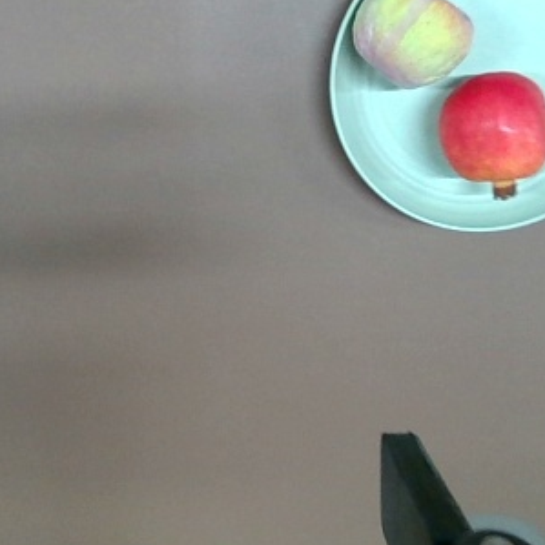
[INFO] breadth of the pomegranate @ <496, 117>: 0.077 m
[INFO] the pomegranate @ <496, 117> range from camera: 0.462 m
